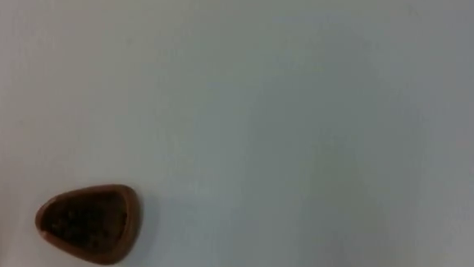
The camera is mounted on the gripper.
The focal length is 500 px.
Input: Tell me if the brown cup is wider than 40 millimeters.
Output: Yes.
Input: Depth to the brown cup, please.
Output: 469 millimeters.
